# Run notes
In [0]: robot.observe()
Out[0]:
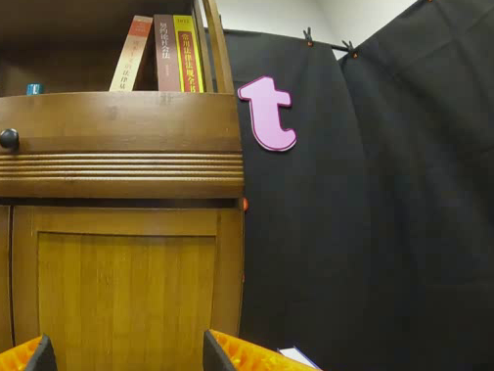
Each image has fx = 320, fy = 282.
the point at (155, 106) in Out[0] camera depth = 361 millimetres
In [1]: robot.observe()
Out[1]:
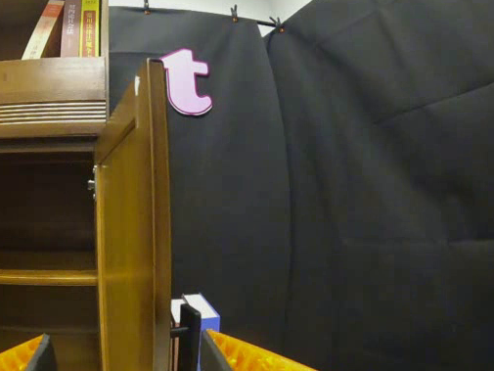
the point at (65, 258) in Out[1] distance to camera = 526 millimetres
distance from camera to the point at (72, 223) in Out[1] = 673 millimetres
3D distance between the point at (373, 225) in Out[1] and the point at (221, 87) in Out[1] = 717 millimetres
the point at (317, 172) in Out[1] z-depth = 1058 millimetres
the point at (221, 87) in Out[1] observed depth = 1077 millimetres
